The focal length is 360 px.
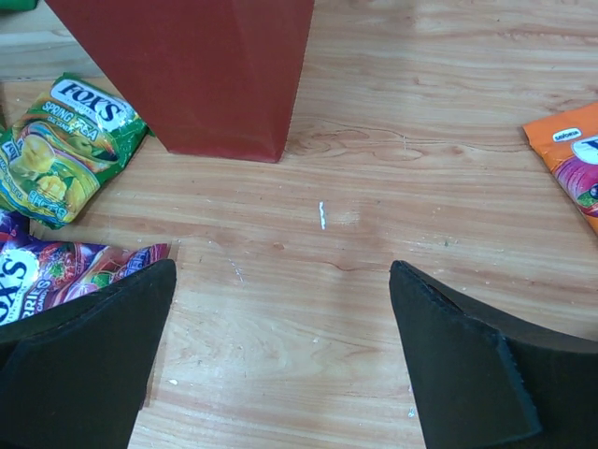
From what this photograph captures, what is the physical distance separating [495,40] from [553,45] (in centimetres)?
5.3

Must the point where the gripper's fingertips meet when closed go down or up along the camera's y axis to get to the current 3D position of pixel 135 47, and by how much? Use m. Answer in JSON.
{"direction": "up", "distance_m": 0.127}

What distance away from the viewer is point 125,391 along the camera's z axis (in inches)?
4.22

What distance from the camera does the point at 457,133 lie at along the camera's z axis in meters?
0.334

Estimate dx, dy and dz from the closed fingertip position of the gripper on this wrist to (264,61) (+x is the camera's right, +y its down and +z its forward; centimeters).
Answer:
(-1.5, -12.7, 9.2)

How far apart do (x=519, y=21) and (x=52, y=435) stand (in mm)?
468

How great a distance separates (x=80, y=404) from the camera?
0.279 feet

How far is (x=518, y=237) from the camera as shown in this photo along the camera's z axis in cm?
29.9

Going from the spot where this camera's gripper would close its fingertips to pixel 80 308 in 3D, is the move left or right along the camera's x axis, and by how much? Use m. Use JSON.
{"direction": "left", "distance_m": 0.048}

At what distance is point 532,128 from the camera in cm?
31.8

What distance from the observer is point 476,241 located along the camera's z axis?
302 millimetres

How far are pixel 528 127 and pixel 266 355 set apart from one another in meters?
0.301

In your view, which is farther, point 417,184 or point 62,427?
point 417,184

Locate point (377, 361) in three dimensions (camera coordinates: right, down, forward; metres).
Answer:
(0.063, 0.109, 0.283)

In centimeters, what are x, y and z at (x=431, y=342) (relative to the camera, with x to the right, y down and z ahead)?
(3.9, 3.5, 10.5)

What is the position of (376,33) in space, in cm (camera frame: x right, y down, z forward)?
(8.4, -19.8, 37.9)

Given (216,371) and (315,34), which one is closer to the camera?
(216,371)

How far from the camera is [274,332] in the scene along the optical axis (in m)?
0.299

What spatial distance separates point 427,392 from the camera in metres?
0.108

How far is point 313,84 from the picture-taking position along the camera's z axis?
0.369 m

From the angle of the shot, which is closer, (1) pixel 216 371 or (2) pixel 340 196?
(1) pixel 216 371

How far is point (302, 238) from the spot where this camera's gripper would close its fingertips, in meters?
0.172

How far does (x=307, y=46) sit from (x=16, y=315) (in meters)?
0.369

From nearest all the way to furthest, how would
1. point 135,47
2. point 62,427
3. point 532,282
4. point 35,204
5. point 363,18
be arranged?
point 62,427 < point 135,47 < point 532,282 < point 35,204 < point 363,18

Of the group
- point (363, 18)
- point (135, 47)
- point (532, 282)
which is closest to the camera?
point (135, 47)

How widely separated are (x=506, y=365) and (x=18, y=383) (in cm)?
9.1

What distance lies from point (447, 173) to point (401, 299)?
0.224 m
